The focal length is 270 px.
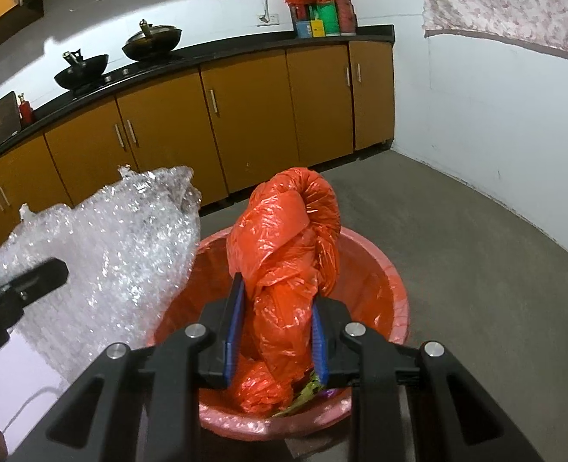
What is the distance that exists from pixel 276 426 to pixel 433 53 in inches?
62.53

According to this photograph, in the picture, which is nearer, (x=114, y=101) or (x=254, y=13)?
(x=114, y=101)

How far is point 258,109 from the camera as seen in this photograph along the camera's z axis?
112.7 centimetres

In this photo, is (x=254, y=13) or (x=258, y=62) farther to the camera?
(x=254, y=13)

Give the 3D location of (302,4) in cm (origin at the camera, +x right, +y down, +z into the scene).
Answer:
(13.6, -144.0, 122.5)

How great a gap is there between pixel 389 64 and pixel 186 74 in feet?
3.809

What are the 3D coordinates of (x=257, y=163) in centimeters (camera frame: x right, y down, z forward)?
(-13.3, -33.2, 127.6)

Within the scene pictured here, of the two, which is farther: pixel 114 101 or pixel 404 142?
pixel 404 142

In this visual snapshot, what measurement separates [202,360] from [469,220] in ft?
4.194

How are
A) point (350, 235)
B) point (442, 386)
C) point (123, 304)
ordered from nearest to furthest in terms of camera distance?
point (442, 386) < point (123, 304) < point (350, 235)

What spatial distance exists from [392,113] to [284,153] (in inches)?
31.56

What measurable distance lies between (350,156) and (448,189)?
2.177 feet

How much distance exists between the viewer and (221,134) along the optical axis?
44.02 inches

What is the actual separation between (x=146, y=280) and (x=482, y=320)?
90.0cm

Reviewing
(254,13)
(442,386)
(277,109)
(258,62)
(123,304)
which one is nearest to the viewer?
(442,386)

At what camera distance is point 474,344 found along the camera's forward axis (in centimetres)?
58.0

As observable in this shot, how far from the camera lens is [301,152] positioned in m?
1.352

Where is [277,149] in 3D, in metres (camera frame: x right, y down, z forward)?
(-0.030, -0.410, 1.285)

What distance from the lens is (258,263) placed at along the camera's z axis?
110mm

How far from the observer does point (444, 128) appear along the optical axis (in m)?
1.195

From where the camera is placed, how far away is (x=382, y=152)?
1.632 meters

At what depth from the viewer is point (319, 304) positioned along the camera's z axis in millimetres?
97

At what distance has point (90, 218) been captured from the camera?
14.8 centimetres
